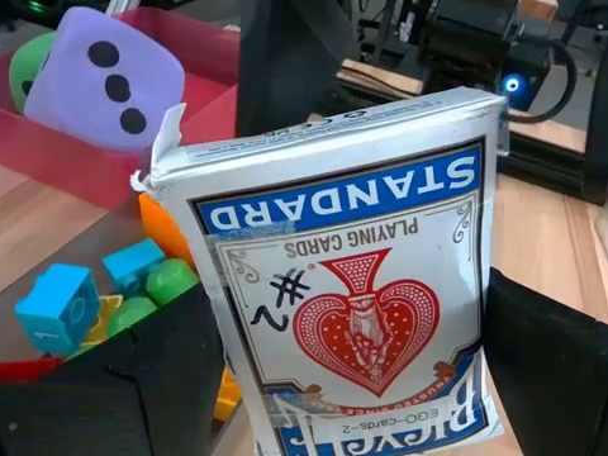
**Question:** How much distance separates the camera from the surface at (399, 416)?
**Answer:** 0.103m

**Question:** Determine whether the surface at (361, 142) or the surface at (57, 302) is closer to the camera.
**Answer:** the surface at (361, 142)

**Question:** Does the surface at (471, 198) fall at a range of less than 0.038m from the camera?
**Answer:** no

**Question:** distance camera the surface at (274, 248)
**Answer:** 0.083m

**Question:** What distance is there between the surface at (471, 198) and the surface at (57, 302)?
**Answer:** 0.197m

